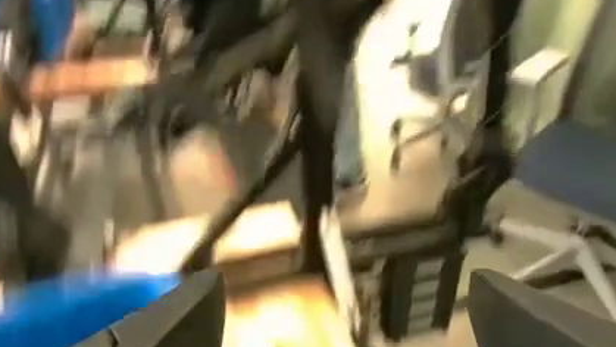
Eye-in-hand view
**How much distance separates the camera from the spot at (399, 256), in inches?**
Approx. 27.6in.

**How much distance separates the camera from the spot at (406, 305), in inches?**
Approx. 29.2in.

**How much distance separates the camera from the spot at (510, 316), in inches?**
Approx. 3.4in.

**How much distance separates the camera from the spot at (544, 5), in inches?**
Approx. 84.9in.

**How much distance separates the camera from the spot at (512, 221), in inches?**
Approx. 80.8in.

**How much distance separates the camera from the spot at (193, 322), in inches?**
Approx. 3.1in.

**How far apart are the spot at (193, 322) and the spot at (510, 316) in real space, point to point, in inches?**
Approx. 2.3in.

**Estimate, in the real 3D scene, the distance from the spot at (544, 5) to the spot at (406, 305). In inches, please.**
Approx. 76.0in.

